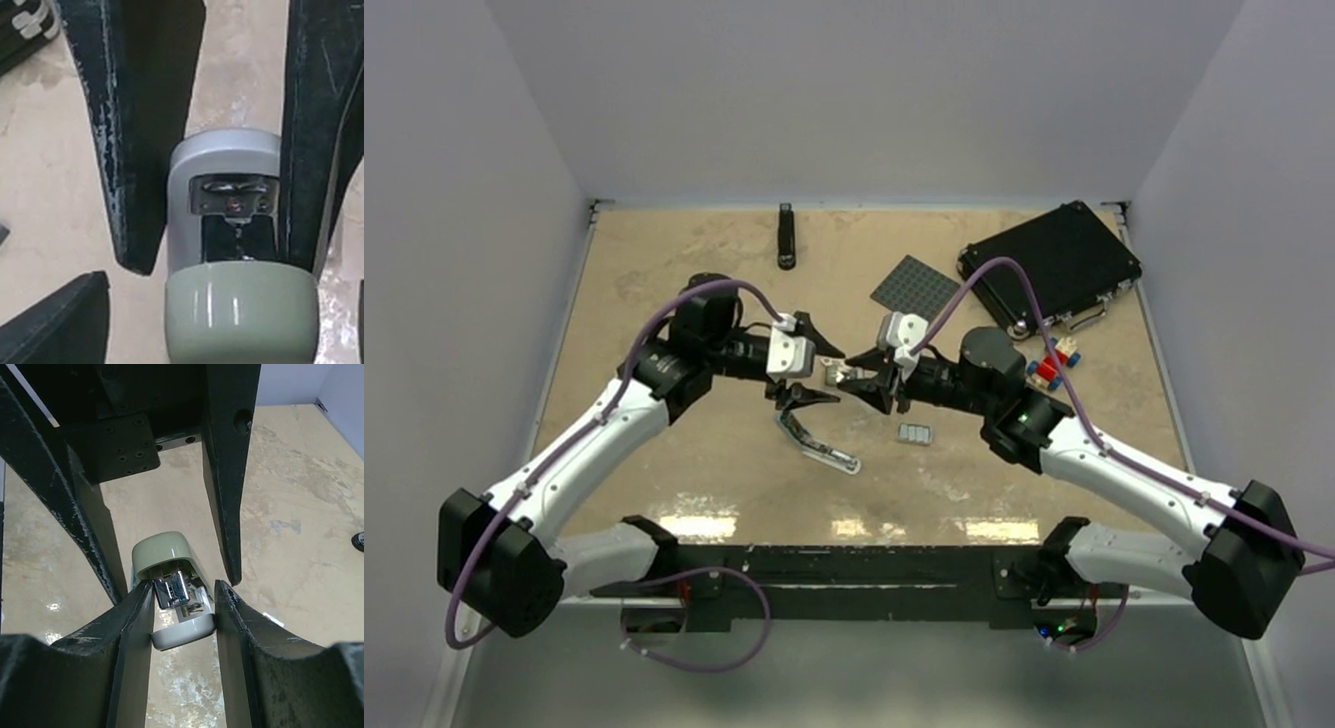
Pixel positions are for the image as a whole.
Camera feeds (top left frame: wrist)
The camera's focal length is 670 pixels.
Prompt: Is the spot at column 213, row 201 nearer the camera than the spot at column 213, row 9 is?
Response: yep

Prompt: hey which is further back, the spot at column 169, row 57 or the spot at column 241, row 57
Response: the spot at column 241, row 57

Prompt: distance from camera to the spot at column 103, row 69? (Unit: millimetres)
Response: 126 millimetres

